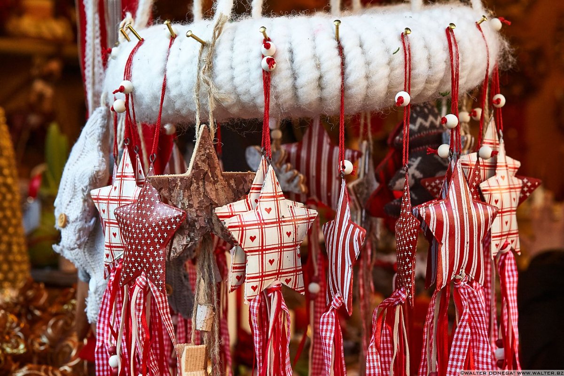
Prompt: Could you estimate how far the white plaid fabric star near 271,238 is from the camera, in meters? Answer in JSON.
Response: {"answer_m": 0.570}

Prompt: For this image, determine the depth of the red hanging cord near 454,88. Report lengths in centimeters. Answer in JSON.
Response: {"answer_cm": 60.2}

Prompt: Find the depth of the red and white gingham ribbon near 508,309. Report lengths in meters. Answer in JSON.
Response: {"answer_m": 0.653}

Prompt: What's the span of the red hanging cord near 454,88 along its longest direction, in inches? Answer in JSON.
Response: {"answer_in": 3.7}

